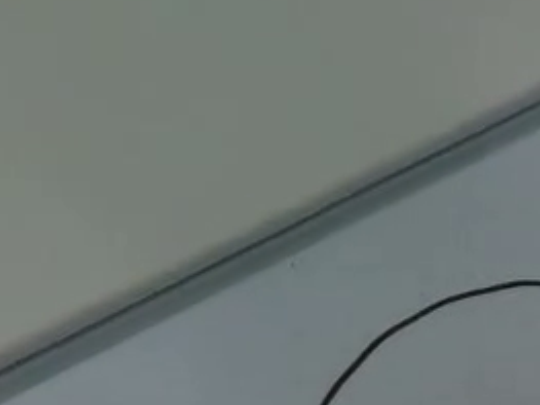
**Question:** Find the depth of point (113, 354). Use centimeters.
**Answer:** 46.1

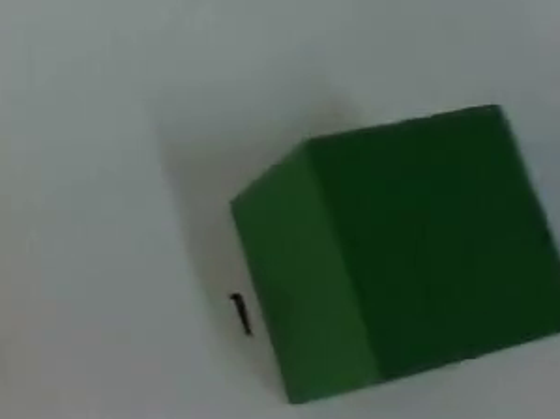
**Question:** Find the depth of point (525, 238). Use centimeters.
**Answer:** 24.0

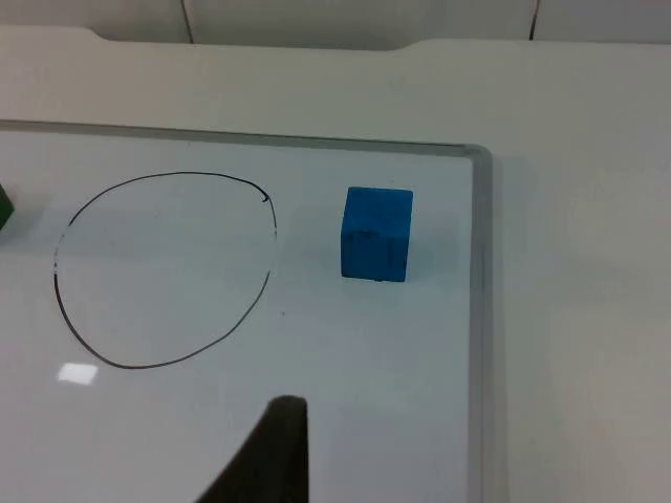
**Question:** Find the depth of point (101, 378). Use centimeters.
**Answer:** 43.7

